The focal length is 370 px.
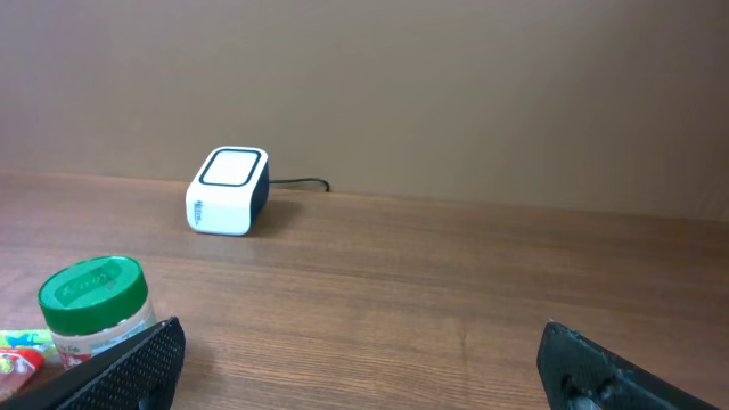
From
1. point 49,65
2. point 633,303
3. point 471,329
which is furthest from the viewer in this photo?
point 49,65

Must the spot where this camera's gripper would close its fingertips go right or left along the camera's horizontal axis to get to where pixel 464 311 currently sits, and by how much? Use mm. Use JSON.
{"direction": "right", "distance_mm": 107}

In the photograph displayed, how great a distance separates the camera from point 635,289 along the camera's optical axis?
1.392 ft

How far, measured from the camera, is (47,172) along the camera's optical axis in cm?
68.0

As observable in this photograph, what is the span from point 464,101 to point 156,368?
1.810 feet

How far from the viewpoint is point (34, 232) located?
489 mm

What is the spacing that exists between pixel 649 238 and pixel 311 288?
0.495m

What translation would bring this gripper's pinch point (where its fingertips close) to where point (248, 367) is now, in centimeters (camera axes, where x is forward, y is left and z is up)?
(21.4, 9.4, -10.2)

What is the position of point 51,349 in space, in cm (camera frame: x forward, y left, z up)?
(29.8, 25.1, -11.8)

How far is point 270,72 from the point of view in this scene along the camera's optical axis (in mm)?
570

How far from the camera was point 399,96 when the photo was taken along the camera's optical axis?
56.5 centimetres

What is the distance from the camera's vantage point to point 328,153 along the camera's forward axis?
61.7 centimetres

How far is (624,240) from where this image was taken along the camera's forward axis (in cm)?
52.5

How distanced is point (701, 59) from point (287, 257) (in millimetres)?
618

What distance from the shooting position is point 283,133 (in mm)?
611

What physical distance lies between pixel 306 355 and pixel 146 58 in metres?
0.532

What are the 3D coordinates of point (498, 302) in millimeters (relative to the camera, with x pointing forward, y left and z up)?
(396, -148, -106)

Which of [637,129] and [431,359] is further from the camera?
[637,129]

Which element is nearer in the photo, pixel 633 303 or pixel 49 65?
pixel 633 303

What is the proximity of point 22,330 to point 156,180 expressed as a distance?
1.304ft

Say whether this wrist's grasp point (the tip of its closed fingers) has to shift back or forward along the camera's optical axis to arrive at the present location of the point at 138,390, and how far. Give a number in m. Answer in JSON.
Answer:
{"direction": "back", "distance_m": 0.018}

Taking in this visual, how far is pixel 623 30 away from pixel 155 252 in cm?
68.2

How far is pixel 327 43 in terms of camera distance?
0.543 m

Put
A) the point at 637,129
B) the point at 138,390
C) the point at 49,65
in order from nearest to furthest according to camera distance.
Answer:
the point at 138,390
the point at 637,129
the point at 49,65

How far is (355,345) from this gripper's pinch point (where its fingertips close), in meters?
0.258

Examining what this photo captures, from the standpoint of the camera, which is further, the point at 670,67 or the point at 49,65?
the point at 49,65

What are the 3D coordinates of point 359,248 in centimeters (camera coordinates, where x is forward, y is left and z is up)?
(48.1, 0.2, -5.9)
